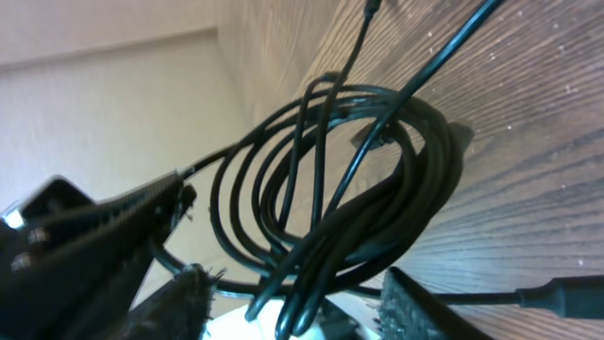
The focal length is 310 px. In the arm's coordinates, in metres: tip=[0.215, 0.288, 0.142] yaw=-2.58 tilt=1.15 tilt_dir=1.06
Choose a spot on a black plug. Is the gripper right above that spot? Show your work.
Black plug: pixel (571, 296)
Going straight down, the gripper lands at: (601, 128)
Gap right in the picture ≈ 0.051 m (as if seen from straight overhead; perspective puts the point's pixel left of the landing spot)
Gap up in the picture ≈ -0.090 m
Picture right, in the arm's axes = (cos(yaw), sin(yaw)) = (cos(-2.58), sin(-2.58)) = (-0.846, -0.533)
Picture up, in the arm's axes = (-sin(yaw), cos(yaw)) = (0.533, -0.846)
Move = gap right * picture right + gap up * picture up = 0.051 * (-0.846, -0.533) + (-0.090) * (0.533, -0.846) = (-0.091, 0.049) m
Target = tip + move = (0.215, 0.288) + (-0.091, 0.049) = (0.124, 0.337) m
Distance to move = sqrt((-0.091)^2 + 0.049^2) = 0.103 m
Lined up (within 0.02 m)? 0.103 >= 0.02, so no
